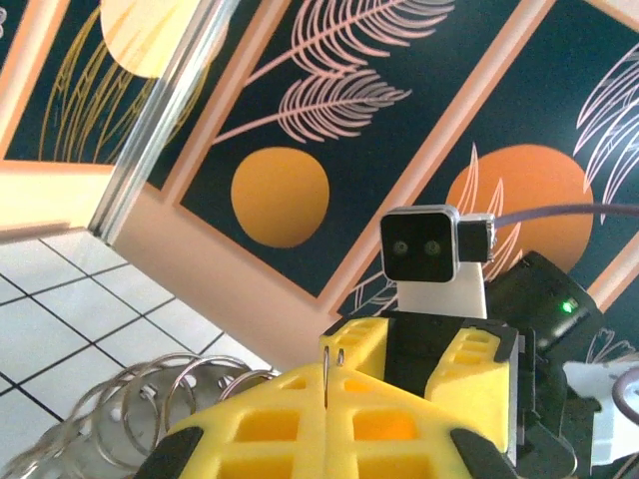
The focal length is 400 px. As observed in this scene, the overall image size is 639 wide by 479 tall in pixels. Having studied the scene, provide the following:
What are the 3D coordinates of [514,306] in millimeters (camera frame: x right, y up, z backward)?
(134, -44, -266)

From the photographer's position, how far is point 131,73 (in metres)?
0.595

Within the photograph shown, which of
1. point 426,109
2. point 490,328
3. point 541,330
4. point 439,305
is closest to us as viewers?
point 490,328

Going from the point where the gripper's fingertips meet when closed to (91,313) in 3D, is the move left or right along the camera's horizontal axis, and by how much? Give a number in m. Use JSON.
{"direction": "left", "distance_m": 0.299}

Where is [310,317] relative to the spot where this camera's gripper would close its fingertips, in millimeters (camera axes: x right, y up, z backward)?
(-15, -104, -624)

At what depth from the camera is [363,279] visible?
27.21 inches

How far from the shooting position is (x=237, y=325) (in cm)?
74.4

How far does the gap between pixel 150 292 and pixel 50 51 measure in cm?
35.3

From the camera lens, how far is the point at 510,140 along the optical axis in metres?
0.613

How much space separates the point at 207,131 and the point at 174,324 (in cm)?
33.8

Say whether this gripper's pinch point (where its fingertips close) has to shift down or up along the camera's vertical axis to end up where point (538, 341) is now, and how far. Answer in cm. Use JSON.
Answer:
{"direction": "down", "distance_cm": 3.2}

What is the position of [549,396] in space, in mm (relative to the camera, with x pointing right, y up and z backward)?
(163, -109, -274)

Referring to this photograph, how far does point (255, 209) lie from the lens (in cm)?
70.5

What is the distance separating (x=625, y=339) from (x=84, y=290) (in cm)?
83.1

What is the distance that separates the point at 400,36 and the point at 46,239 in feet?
2.064

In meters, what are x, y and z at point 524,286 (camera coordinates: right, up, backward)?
(0.141, -0.031, -0.268)

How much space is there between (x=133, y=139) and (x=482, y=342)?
0.685 metres

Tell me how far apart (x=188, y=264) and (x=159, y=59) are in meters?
0.356

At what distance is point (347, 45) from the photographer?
63.3cm

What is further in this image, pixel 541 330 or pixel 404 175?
pixel 404 175

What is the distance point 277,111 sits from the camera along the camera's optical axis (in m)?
0.671

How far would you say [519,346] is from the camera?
0.670 ft

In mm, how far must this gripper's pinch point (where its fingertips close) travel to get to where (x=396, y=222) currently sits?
150

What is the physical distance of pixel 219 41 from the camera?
2.180 ft

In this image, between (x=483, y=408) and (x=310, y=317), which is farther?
(x=310, y=317)

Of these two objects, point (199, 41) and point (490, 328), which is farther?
point (199, 41)

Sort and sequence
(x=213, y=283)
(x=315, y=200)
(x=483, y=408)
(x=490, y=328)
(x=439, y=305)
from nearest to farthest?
1. (x=483, y=408)
2. (x=490, y=328)
3. (x=439, y=305)
4. (x=315, y=200)
5. (x=213, y=283)
